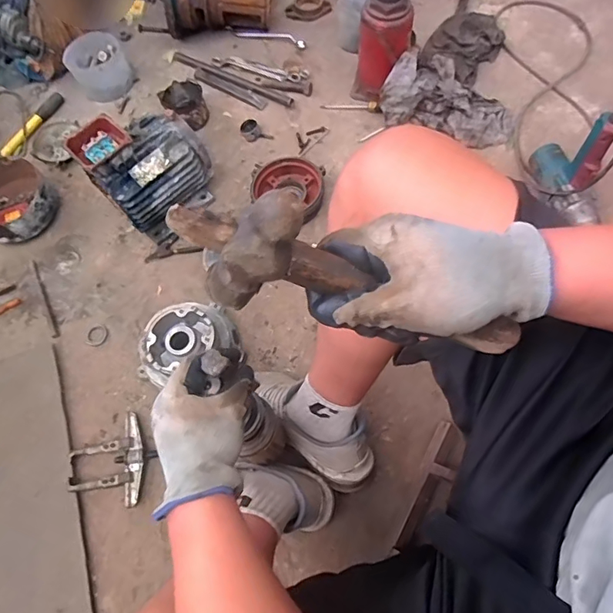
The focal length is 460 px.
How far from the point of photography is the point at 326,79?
1.239 meters

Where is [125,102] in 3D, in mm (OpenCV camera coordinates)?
(-496, -560, 1263)

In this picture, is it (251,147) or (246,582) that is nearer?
(246,582)

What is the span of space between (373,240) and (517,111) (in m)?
1.074

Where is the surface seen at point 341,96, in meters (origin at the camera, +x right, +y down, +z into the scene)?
(0.092, -0.549, 1.203)

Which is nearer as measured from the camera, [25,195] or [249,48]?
[25,195]

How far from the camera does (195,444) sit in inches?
16.25

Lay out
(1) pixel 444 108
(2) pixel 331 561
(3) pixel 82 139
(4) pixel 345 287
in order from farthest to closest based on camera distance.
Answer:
1. (1) pixel 444 108
2. (3) pixel 82 139
3. (2) pixel 331 561
4. (4) pixel 345 287

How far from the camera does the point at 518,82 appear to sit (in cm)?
118.5

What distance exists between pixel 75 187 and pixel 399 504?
104.7cm

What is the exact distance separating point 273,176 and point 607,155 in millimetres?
678

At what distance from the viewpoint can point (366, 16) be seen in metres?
1.015

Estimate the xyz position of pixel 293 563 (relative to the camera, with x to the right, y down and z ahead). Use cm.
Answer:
(-2.2, 43.6, 78.1)

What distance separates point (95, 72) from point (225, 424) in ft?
3.843

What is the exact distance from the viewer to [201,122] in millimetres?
1181

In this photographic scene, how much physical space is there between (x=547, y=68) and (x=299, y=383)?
3.555 feet

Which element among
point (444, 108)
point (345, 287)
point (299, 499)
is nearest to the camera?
point (345, 287)

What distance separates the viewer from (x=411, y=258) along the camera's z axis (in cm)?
28.6

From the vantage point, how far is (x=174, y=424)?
16.56 inches

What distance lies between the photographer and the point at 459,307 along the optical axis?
0.938 ft

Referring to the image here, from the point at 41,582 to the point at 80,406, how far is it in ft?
0.994

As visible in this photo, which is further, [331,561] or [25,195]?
[25,195]

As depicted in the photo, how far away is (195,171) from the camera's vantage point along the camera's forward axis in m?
1.011
